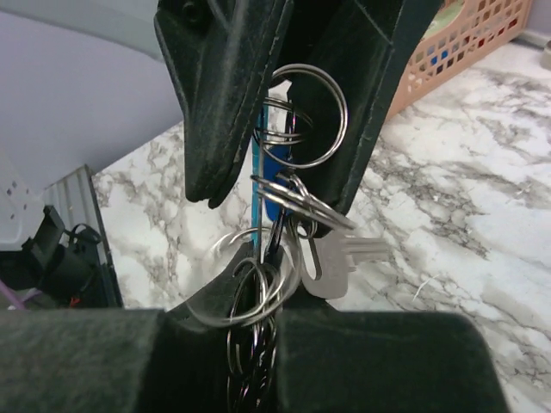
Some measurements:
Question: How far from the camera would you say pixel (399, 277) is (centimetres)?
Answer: 36.1 centimeters

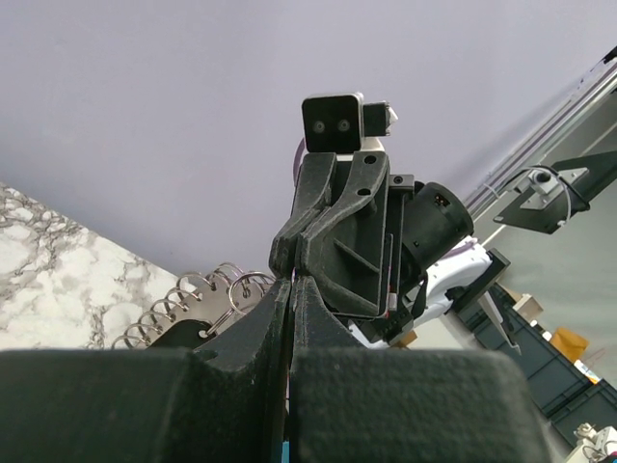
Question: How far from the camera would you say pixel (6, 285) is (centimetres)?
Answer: 40.5 centimeters

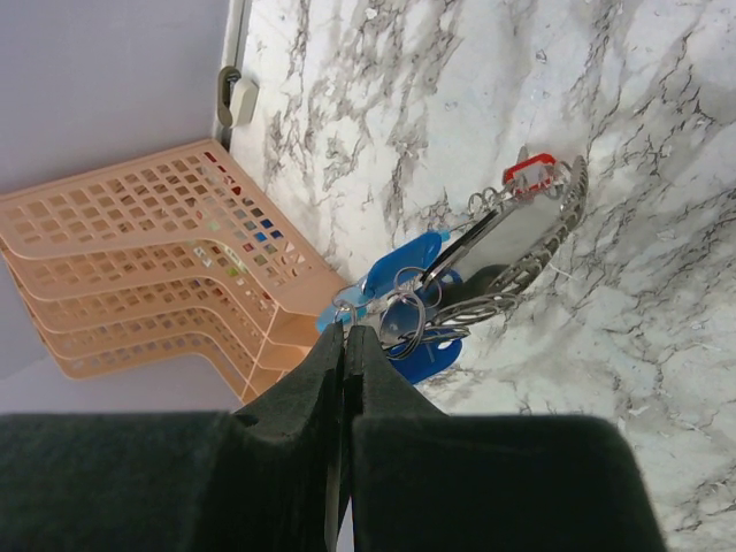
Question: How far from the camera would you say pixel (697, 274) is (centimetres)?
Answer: 29.5 centimeters

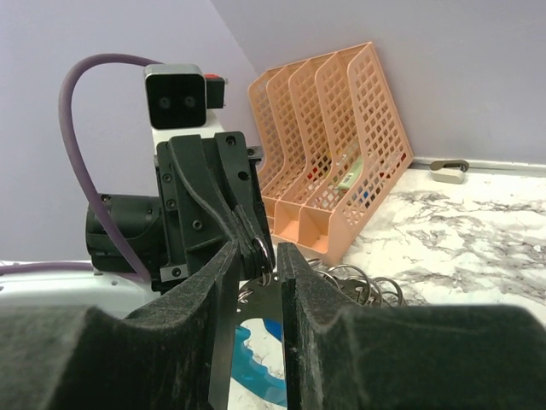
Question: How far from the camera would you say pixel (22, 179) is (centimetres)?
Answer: 60.7 centimeters

